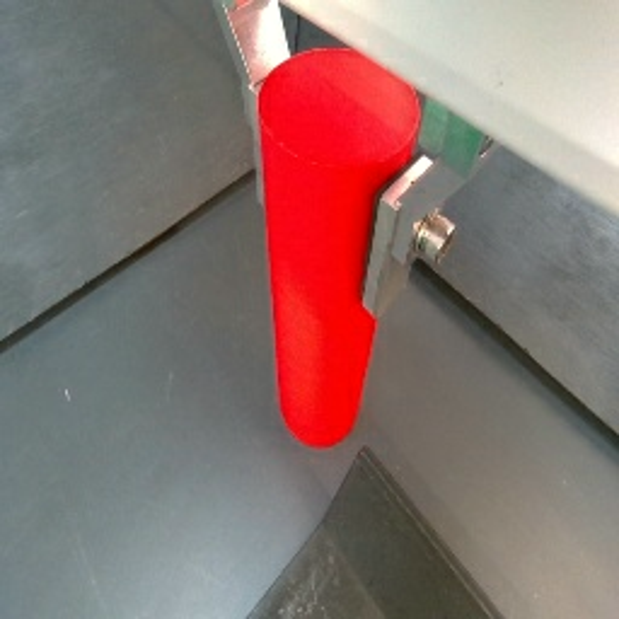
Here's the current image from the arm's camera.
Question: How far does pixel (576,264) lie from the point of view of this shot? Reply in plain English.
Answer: Looks like 22.4 cm.

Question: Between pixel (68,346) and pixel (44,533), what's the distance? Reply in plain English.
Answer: Roughly 9.3 cm in a straight line.

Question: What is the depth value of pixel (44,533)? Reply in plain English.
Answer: Around 20.3 cm.

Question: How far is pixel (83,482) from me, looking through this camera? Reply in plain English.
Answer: Somewhere near 21.5 cm.

